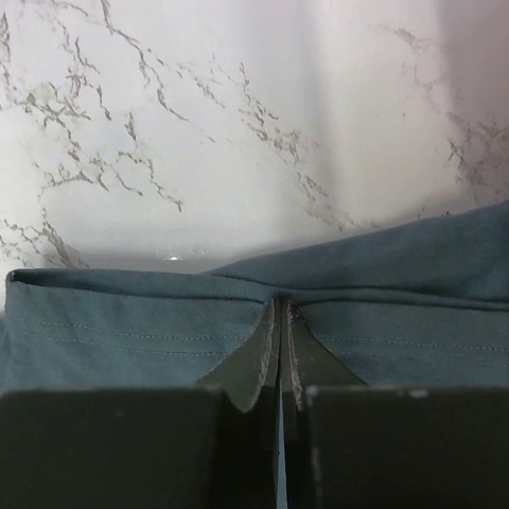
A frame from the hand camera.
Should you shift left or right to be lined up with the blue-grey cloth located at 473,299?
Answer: right
